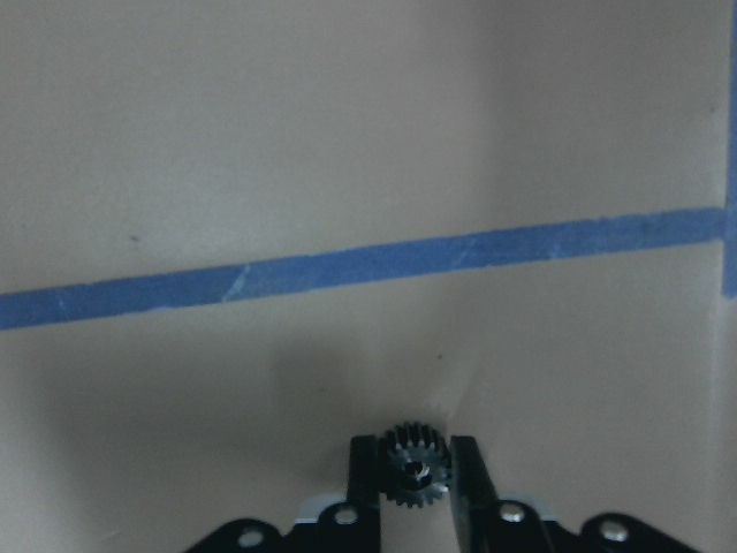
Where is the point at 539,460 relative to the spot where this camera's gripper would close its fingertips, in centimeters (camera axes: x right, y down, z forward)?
(3.9, -0.2, 0.3)

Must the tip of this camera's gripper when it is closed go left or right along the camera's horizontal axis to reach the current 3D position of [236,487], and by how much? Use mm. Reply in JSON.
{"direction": "left", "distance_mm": 53}

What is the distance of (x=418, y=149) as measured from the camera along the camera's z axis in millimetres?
140

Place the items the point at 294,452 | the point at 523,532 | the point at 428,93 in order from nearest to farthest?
1. the point at 523,532
2. the point at 428,93
3. the point at 294,452

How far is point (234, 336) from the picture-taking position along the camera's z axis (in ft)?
0.493

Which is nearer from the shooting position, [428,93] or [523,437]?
[428,93]

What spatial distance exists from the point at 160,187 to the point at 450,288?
82 mm

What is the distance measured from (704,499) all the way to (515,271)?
9.9cm

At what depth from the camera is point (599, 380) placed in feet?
0.516

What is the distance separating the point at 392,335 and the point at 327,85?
0.227 ft

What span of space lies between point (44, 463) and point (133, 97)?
109mm

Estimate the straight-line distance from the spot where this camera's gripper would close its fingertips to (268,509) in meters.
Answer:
0.046

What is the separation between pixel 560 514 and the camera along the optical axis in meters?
0.168

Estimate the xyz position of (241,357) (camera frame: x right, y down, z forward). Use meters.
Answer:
(-0.037, 0.022, 0.152)

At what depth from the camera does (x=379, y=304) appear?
14.9 cm

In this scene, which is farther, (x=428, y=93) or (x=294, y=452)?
(x=294, y=452)

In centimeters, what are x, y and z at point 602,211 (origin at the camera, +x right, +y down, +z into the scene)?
(6.3, -1.8, 14.6)

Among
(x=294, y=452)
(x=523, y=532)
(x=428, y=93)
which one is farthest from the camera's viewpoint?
(x=294, y=452)

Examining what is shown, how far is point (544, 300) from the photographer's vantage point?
15.1 centimetres

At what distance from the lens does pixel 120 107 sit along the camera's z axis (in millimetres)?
135

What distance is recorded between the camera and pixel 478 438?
16.0cm

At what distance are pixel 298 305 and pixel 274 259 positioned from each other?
1.5 centimetres

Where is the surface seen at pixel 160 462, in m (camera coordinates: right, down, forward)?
(-0.063, 0.055, 0.159)

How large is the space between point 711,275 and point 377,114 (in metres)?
0.104

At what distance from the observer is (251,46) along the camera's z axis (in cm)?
13.3

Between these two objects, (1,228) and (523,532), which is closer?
(523,532)

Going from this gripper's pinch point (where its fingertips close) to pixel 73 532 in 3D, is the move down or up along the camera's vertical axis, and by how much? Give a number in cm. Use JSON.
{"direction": "down", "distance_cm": 2.1}
